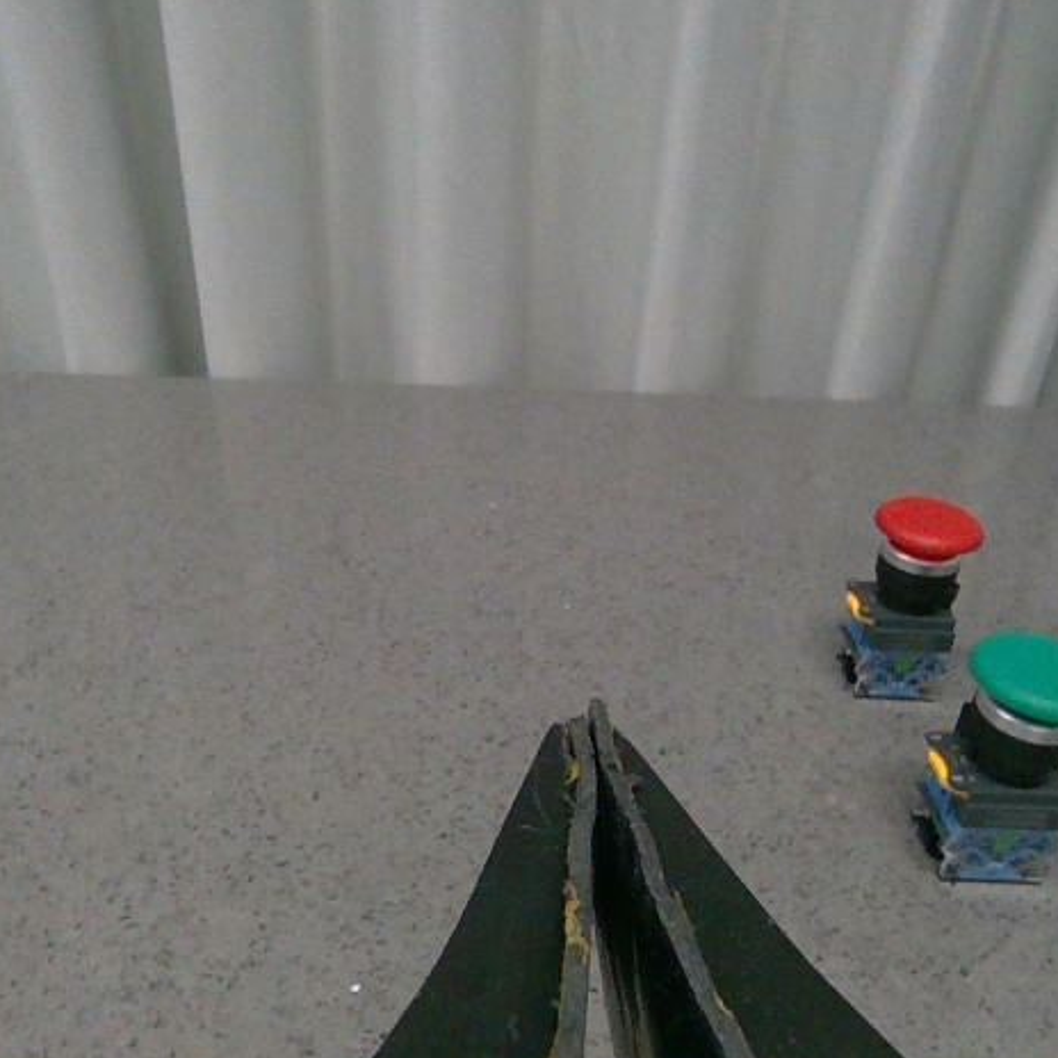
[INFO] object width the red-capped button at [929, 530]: 3.6 cm
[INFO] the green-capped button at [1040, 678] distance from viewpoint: 25.7 cm
